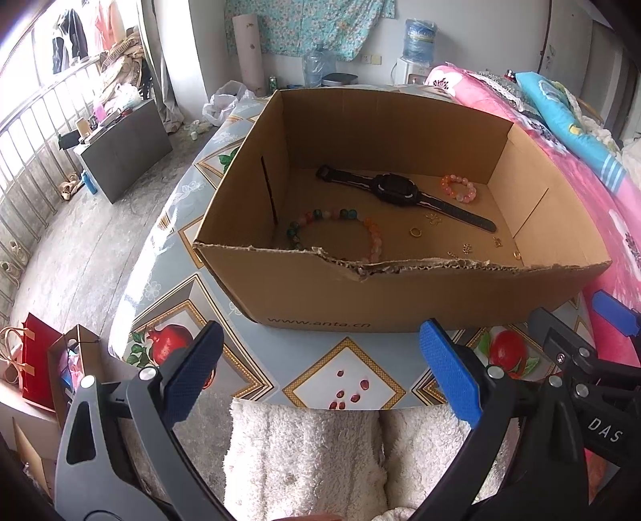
Prompt: what is distance of the black watch located at (395,192) to the camera
(Unit: mm) No need to be exact.
Response: From the lens, the black watch located at (395,192) is about 258 millimetres away.

Prompt: Which sits closer to the camera, the open cardboard box located at (401,297) or the point at (388,227), in this frame?
Response: When the open cardboard box located at (401,297) and the point at (388,227) are compared by distance to the camera, the closer is the open cardboard box located at (401,297).

Prompt: Find the distance between the grey cabinet located at (124,148) and the camera. (Unit: mm) No need to be exact.
Response: Seen from the camera, the grey cabinet located at (124,148) lies at a depth of 949 millimetres.

Prompt: Tell me the distance between the camera and the point at (529,225). (Unit: mm) No need to be exact.
Response: The scene depth at the point at (529,225) is 205 millimetres.

Prompt: How far into the scene is the table located at (176,257), counting from the camera, in mm? No need to be exact.
Response: The scene depth at the table located at (176,257) is 231 millimetres.

Prompt: The point at (194,96) — depth, in mm? No need to be exact.
Response: The distance between the lens and the point at (194,96) is 1318 millimetres.

